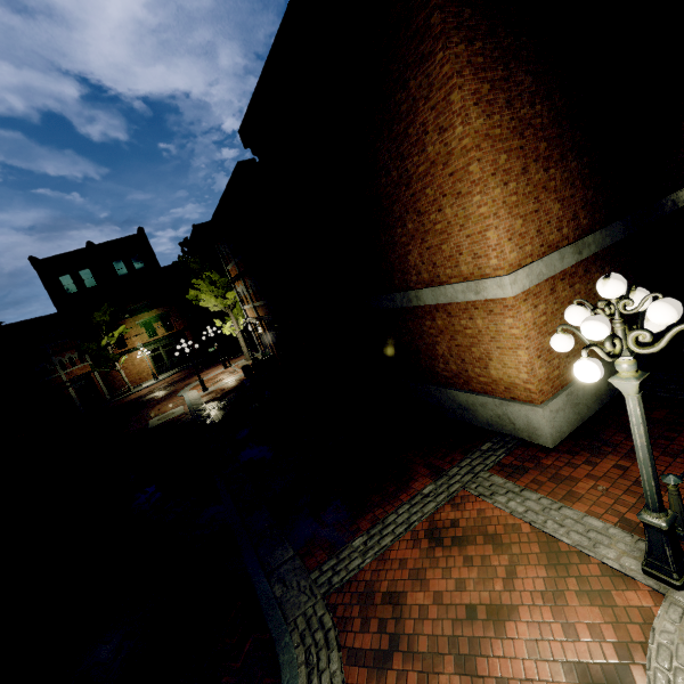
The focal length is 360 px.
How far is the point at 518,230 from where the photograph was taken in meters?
6.70

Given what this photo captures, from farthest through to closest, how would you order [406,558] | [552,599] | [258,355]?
[258,355] > [406,558] > [552,599]

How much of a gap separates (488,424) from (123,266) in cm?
4171

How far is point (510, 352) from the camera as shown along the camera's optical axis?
724 cm

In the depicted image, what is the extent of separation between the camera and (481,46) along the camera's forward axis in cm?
616

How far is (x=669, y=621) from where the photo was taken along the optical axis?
391 cm

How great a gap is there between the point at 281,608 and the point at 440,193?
7.80 metres

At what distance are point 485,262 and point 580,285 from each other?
236 centimetres

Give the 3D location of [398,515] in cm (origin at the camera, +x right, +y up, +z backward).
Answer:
(106, -326, -682)

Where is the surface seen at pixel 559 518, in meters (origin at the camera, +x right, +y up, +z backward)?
(3.31, -2.69, -5.59)

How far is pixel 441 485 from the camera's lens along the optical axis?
23.7ft

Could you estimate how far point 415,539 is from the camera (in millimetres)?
6169

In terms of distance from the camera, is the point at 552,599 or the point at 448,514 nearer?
the point at 552,599

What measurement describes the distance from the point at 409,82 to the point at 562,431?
7.25 m

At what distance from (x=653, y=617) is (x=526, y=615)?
1293 mm

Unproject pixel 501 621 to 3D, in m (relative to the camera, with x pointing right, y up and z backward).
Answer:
(1.96, -3.46, -4.50)

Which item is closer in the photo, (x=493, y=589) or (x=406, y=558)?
(x=493, y=589)

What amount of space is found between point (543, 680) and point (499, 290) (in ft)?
17.8

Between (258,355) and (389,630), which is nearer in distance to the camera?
(389,630)

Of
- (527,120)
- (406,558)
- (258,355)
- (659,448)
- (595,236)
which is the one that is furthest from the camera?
(258,355)

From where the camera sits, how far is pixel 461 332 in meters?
8.18

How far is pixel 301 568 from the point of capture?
641 centimetres

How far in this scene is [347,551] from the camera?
6420 mm
